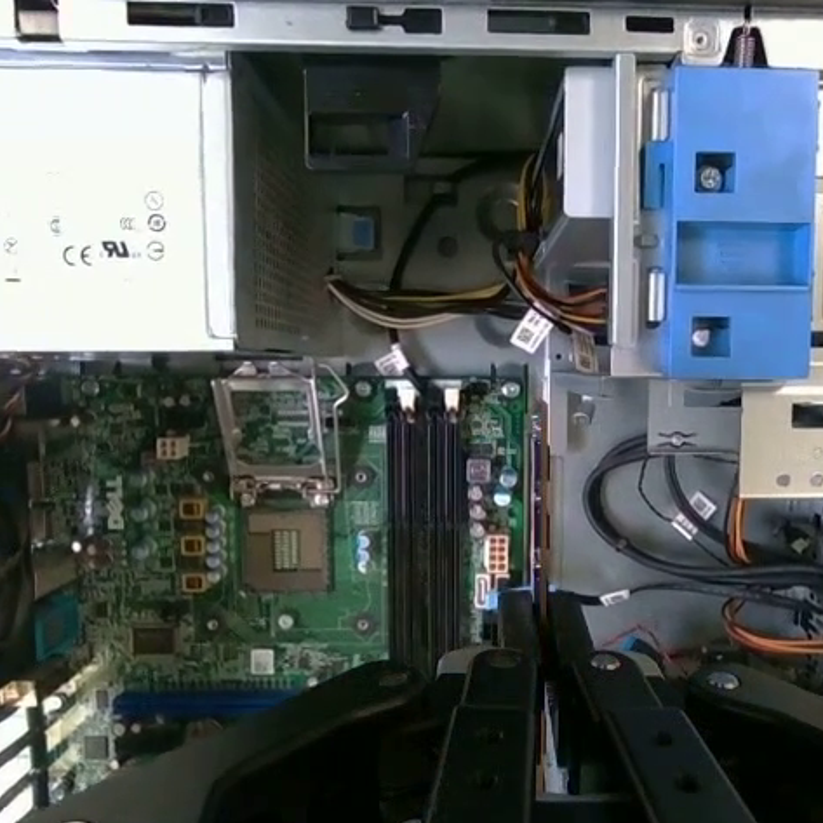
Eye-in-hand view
Moving the center of a region of interest from the CPU socket near column 291, row 548 over to the blue drive bracket near column 735, row 216, is the horizontal move to the right or left? Answer in JSON. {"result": "right"}
If the CPU socket near column 291, row 548 is tapped gently on its right side as the camera sees it, so it shifts a bit, are the blue drive bracket near column 735, row 216 and the CPU socket near column 291, row 548 closer together or further apart afterwards? Answer in JSON. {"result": "further apart"}
If a grayscale depth render shows close things white and distant things black, which would be blacker, the CPU socket near column 291, row 548 or the blue drive bracket near column 735, row 216? Answer in JSON. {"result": "the CPU socket"}
